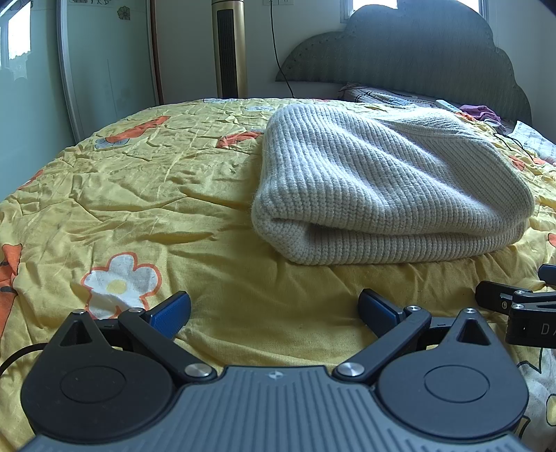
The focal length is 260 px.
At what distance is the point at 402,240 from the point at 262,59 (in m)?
1.474

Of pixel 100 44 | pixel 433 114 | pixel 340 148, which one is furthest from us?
pixel 100 44

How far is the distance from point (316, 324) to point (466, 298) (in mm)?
113

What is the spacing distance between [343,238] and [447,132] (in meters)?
0.168

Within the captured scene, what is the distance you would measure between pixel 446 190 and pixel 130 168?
0.366 metres

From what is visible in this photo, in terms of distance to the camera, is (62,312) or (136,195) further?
(136,195)

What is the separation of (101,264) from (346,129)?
0.244 metres

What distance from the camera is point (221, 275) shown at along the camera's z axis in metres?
0.167

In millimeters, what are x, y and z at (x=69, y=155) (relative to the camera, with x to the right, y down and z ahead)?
(-421, -155, 393)

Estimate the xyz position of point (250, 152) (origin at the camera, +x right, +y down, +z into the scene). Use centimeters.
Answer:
(-3.4, -10.7, 34.4)

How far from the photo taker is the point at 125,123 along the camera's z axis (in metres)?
0.559

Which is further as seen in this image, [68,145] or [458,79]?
[458,79]

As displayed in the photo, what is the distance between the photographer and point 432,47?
1106mm

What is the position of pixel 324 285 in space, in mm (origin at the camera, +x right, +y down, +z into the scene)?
(31, 34, 161)

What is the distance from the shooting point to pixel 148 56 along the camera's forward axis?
1.189 metres

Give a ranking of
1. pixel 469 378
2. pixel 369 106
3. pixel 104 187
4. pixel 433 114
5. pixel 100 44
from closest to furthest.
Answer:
pixel 469 378 → pixel 433 114 → pixel 104 187 → pixel 369 106 → pixel 100 44

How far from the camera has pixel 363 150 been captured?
0.614 feet

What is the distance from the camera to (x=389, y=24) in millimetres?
1067

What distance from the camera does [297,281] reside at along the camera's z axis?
16.3cm

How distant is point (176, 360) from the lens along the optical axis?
0.208 feet

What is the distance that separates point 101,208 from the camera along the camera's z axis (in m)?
0.238

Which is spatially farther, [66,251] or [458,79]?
[458,79]

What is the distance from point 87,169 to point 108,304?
0.301 m
